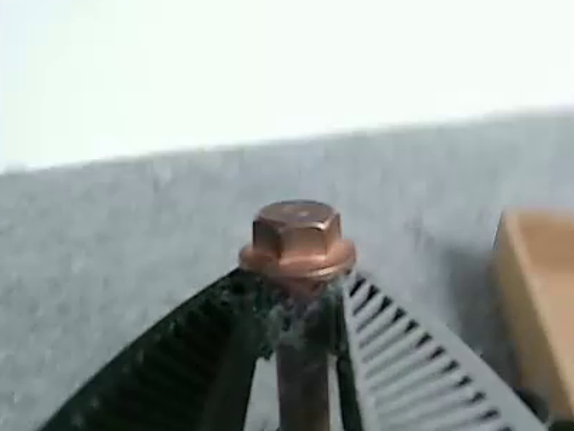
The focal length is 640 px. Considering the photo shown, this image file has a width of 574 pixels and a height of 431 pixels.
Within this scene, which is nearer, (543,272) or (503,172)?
(543,272)

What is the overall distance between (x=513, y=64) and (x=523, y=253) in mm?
276

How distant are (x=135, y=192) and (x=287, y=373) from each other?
1.164 feet

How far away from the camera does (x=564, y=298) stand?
0.40 meters

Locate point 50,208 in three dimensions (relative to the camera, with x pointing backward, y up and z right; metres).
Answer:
(-0.434, 0.005, -0.158)

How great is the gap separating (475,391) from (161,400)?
0.148 ft

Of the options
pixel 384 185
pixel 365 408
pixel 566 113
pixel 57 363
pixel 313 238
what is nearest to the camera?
pixel 365 408

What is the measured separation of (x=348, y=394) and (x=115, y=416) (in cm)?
3.4

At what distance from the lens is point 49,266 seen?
0.39 metres

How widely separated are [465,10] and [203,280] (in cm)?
33.1

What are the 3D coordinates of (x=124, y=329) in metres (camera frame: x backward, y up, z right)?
(-0.348, -0.060, -0.087)

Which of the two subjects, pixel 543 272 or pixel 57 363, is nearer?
pixel 57 363

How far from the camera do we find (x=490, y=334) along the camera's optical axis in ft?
1.22

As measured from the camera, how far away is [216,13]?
45.0 centimetres

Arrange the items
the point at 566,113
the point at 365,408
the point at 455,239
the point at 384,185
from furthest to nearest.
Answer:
the point at 566,113, the point at 384,185, the point at 455,239, the point at 365,408

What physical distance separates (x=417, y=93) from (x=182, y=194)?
0.23 meters

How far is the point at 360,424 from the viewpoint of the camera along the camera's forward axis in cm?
8.9

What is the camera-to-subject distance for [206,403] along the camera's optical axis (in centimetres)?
9.7

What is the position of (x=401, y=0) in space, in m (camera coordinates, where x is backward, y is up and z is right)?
(-0.507, 0.173, 0.092)

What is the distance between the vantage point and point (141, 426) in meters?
0.09

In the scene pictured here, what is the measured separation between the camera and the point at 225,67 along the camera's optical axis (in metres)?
0.47

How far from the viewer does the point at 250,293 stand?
12.1cm

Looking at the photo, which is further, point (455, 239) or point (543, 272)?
point (455, 239)
